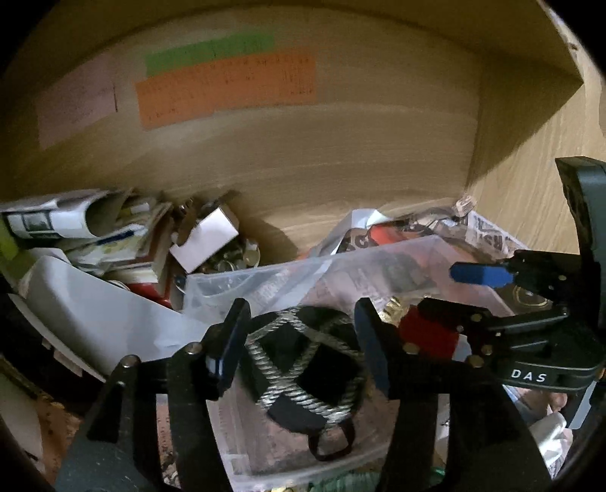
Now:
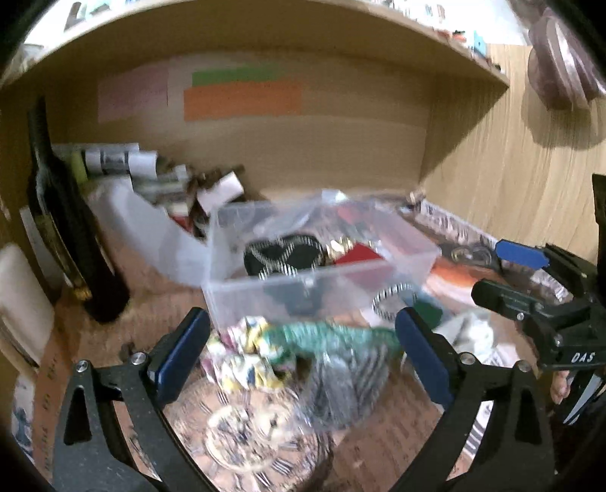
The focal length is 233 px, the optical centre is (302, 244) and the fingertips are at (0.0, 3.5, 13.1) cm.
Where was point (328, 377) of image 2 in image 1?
out of view
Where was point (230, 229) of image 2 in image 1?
[222, 296]
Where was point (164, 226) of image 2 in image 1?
[126, 308]
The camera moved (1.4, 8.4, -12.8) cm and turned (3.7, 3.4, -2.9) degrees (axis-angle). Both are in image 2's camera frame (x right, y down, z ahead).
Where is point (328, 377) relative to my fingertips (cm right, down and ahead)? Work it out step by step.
Same point in image 1: out of view, so can't triangulate
Estimated depth ≈ 14.7 cm
Right of the camera ≈ 1.9 cm
Down from the camera ≈ 9.5 cm
From the fingertips = (right, down, depth) - fingertips = (1.9, 9.5, 14.7) - (0.0, 3.5, 13.1) = (1.9, 6.0, 1.6) cm
Between the fingers? no
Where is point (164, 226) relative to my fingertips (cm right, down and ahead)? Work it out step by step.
Same point in image 1: (126, 308)
Lens distortion: too large to triangulate
Estimated depth ≈ 27.9 cm
Right of the camera ≈ -18.9 cm
Down from the camera ≈ -2.5 cm
From the fingertips = (right, down, depth) - fingertips = (-18.9, -2.5, 27.9) - (0.0, 3.5, 13.1) = (-18.9, -6.0, 14.8) cm
Between the fingers? no
